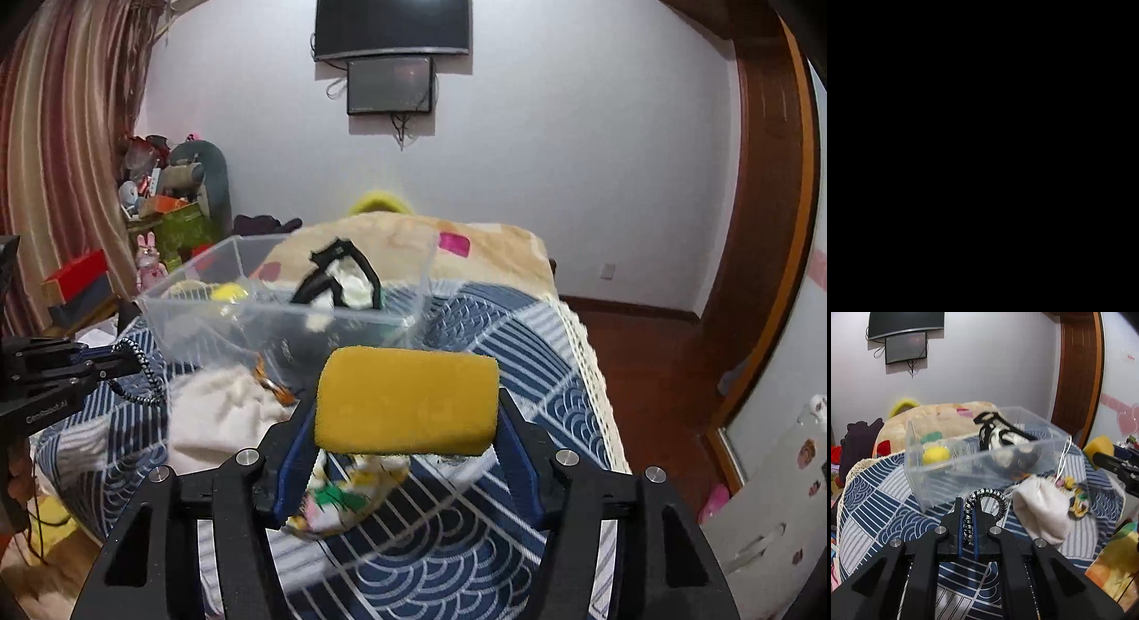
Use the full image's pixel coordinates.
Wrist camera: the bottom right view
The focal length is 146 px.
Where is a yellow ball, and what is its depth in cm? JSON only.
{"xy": [935, 455], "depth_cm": 22.6}
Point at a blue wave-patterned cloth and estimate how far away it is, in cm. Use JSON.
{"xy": [878, 501], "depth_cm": 20.2}
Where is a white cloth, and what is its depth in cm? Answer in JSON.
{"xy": [1039, 511], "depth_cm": 13.2}
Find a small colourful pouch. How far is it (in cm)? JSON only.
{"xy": [1077, 501], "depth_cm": 15.7}
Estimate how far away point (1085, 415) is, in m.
1.402
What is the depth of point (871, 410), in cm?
117.1
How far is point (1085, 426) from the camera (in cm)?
99.6
